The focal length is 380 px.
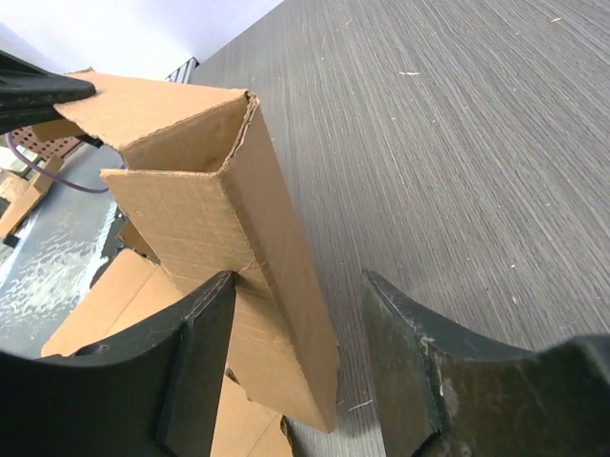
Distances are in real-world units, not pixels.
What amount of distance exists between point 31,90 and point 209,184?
0.154 metres

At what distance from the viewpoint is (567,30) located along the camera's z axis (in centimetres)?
29.2

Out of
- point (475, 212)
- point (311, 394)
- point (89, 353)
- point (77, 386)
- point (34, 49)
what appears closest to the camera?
point (77, 386)

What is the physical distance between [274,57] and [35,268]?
586 mm

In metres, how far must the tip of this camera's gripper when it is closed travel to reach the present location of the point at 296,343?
0.039

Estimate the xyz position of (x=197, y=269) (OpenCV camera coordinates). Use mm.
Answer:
(-45, 16, 164)

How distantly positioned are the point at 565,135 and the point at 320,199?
0.633 feet

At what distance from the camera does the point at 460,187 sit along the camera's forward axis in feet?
0.898

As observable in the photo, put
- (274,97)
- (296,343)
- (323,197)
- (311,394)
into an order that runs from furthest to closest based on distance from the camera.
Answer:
1. (274,97)
2. (323,197)
3. (311,394)
4. (296,343)

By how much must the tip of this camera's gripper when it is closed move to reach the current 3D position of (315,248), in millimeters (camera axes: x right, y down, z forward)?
(15, -4, 175)

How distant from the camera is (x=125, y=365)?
60 millimetres

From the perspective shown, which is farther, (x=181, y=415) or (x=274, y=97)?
(x=274, y=97)

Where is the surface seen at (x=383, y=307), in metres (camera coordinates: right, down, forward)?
(0.024, 0.022, 0.108)

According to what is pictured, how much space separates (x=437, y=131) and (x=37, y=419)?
32.6 cm

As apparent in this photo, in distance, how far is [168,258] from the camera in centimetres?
16.9

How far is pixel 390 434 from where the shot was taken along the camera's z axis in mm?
103

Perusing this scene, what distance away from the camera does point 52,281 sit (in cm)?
62.0

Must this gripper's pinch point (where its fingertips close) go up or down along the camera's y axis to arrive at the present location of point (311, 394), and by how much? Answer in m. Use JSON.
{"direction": "down", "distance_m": 0.065}

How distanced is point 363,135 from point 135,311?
309mm

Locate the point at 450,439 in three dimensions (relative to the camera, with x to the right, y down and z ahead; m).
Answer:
(0.027, 0.037, 0.067)

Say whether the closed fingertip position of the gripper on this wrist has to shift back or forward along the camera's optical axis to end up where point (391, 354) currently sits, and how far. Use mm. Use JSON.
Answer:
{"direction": "back", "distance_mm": 49}

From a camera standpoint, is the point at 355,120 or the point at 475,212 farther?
the point at 355,120

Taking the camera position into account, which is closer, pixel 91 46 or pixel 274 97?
pixel 274 97

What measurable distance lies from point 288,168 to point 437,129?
0.525ft

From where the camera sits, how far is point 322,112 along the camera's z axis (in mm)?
428

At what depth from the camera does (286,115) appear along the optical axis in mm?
472

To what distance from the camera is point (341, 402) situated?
24.1 cm
